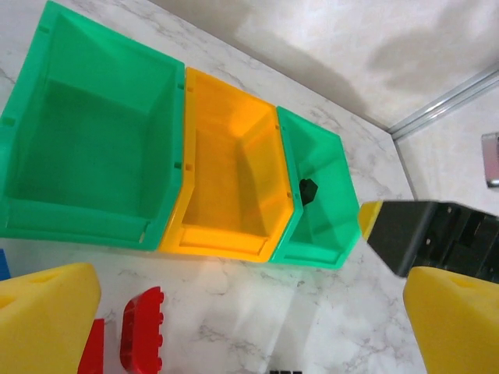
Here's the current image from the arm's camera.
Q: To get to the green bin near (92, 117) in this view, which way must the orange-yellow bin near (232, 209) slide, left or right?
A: Left
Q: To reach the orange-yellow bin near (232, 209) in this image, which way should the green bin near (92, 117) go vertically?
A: Down
